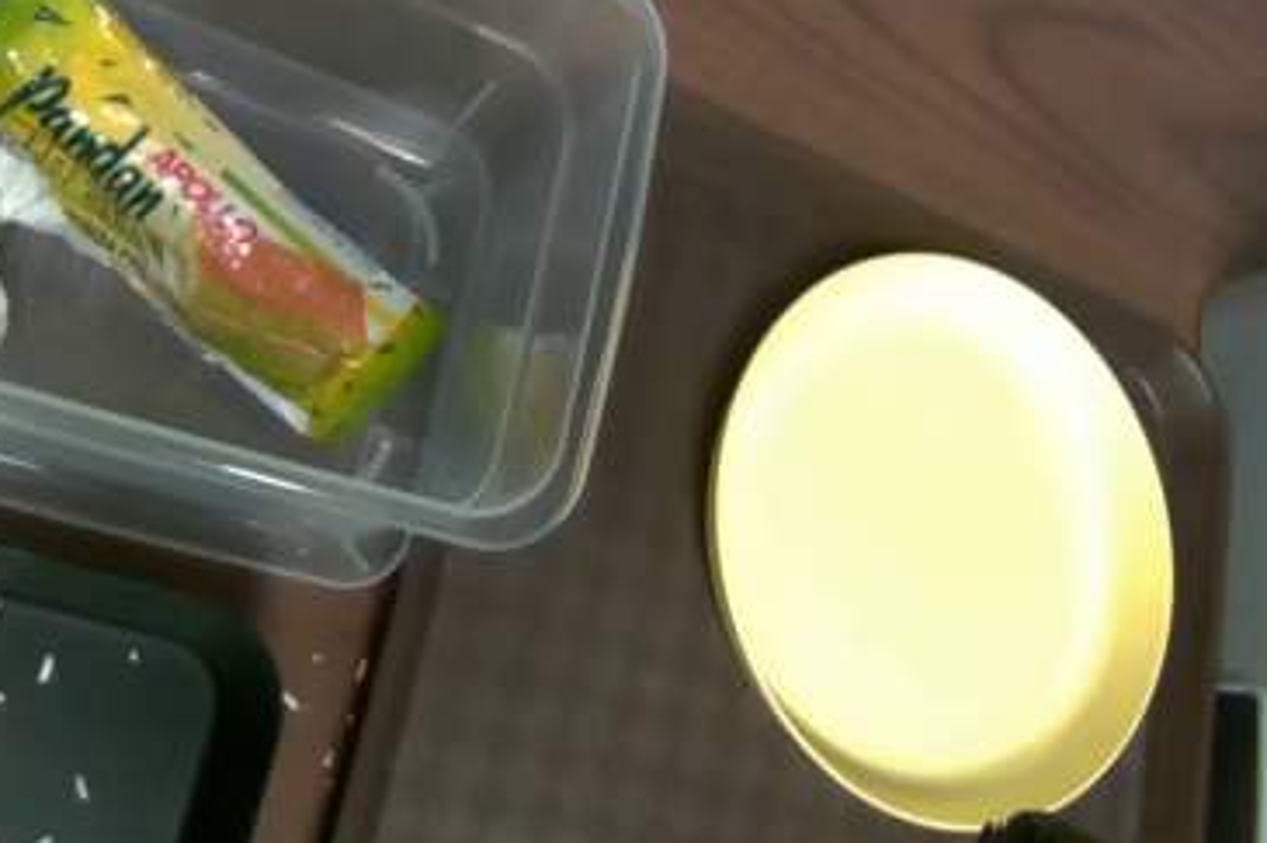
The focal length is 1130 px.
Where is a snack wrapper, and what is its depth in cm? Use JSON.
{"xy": [258, 282], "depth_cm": 29.7}
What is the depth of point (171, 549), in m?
0.295
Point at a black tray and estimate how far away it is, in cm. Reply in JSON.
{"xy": [157, 719], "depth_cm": 28.8}
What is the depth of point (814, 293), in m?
0.373
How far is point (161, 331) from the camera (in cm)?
29.5
